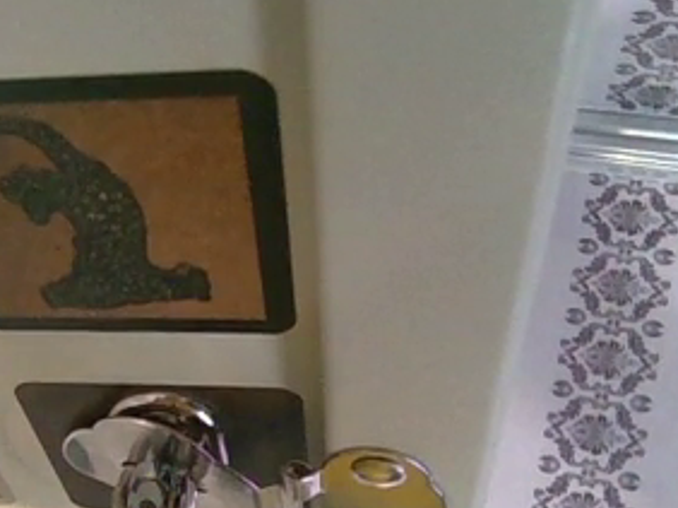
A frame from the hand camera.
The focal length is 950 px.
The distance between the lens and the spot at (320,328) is 78 mm.
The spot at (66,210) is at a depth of 70 mm.
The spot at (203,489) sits 101 mm from the camera.
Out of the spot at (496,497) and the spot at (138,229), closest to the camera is the spot at (138,229).
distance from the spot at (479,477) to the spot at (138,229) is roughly 43 mm
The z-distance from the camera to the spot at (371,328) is 78 mm.
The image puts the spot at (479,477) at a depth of 94 mm.
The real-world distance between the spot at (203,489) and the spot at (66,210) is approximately 43 mm.
